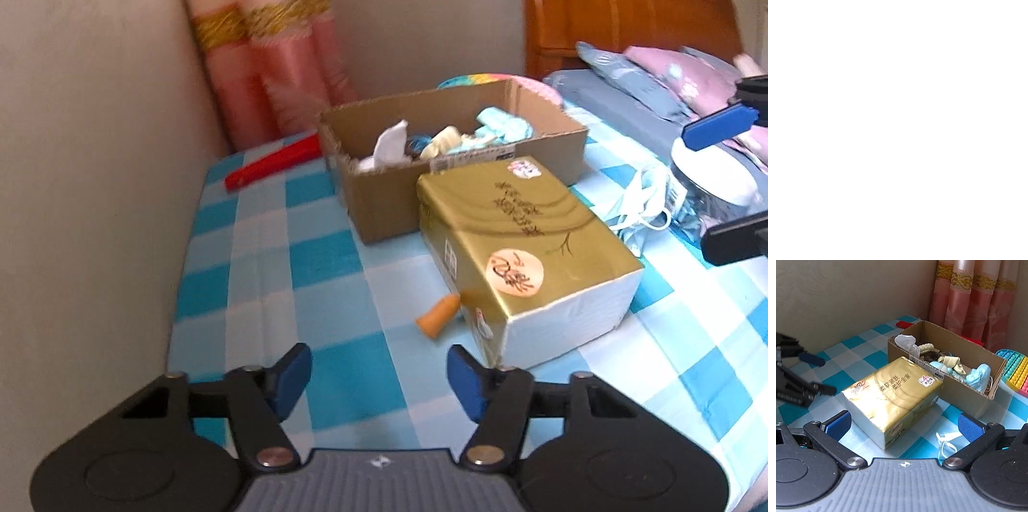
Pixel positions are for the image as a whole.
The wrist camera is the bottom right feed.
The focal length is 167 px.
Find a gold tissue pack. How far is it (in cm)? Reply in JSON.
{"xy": [892, 397], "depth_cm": 23.1}
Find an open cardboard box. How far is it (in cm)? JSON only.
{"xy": [969, 391], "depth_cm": 25.8}
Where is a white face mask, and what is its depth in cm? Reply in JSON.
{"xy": [947, 442], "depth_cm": 20.5}
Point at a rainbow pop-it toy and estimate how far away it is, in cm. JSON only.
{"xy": [1025, 375], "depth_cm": 38.3}
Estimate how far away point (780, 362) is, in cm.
17.7
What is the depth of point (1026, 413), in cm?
30.0
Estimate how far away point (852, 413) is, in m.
0.241
